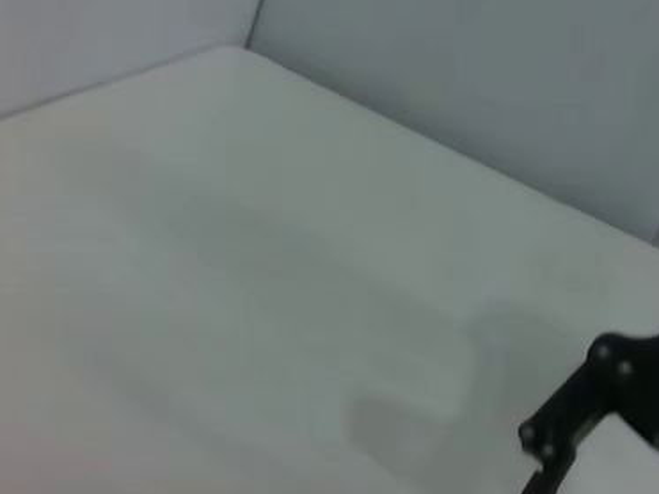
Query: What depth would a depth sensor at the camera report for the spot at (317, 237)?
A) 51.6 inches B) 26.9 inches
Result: B
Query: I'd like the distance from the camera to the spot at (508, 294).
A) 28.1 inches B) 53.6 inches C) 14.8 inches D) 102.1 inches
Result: A
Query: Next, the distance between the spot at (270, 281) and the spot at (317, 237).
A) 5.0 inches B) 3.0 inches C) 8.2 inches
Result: B
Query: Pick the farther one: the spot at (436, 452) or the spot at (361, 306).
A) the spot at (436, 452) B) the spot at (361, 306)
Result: B
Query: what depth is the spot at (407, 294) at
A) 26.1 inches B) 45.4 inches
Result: A
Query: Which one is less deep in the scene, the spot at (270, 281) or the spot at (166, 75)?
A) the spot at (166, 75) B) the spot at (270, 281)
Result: B
